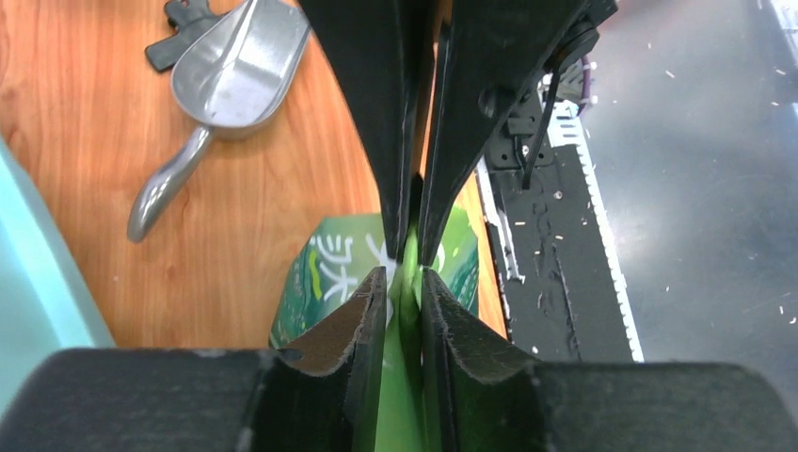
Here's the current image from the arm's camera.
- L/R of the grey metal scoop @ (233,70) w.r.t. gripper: Left.
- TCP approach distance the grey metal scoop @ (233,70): 23.3 cm.
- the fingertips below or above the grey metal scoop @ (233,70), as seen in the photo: Below.
